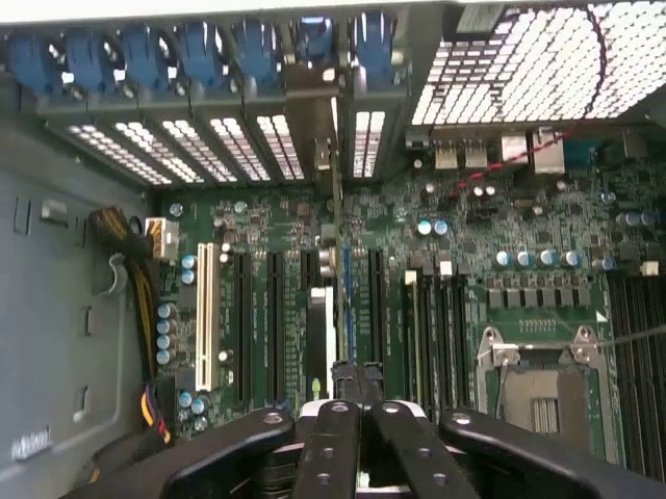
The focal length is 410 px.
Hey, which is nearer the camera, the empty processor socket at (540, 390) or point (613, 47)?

Point (613, 47).

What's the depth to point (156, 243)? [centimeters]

23.1 centimeters.

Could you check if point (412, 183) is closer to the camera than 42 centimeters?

Yes.

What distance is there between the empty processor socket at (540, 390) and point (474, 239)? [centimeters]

9.5 centimeters.

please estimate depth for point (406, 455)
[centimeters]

8.4 centimeters.

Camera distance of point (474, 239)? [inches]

9.8 inches.

